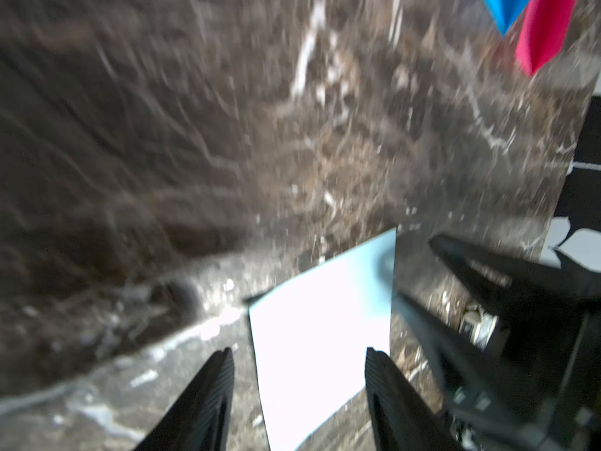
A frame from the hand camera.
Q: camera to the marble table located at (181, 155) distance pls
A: 8.9 centimeters
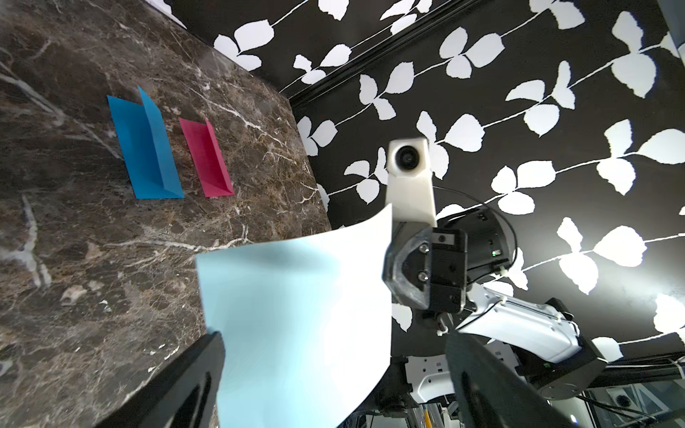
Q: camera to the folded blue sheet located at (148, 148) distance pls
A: 29.9 centimeters
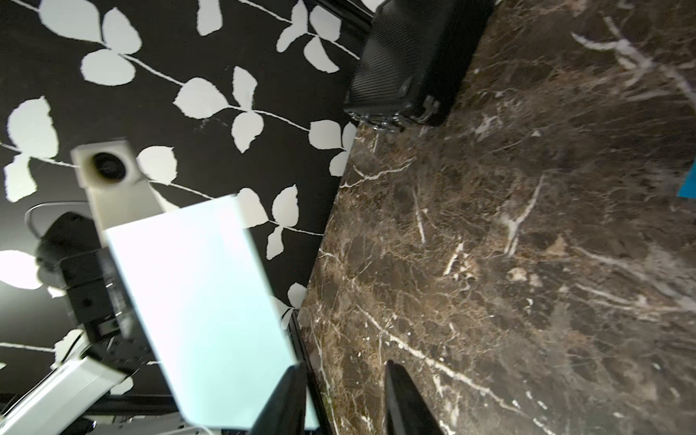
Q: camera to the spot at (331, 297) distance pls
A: 54.5 centimeters
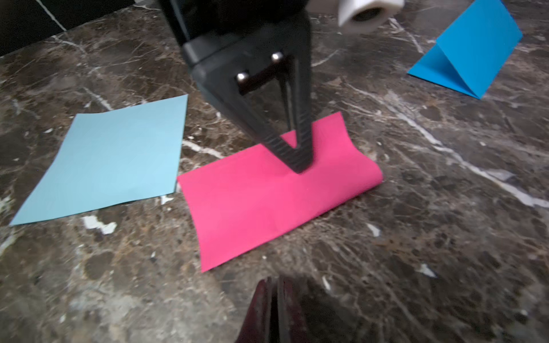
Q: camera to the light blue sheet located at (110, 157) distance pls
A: 16.9 centimeters
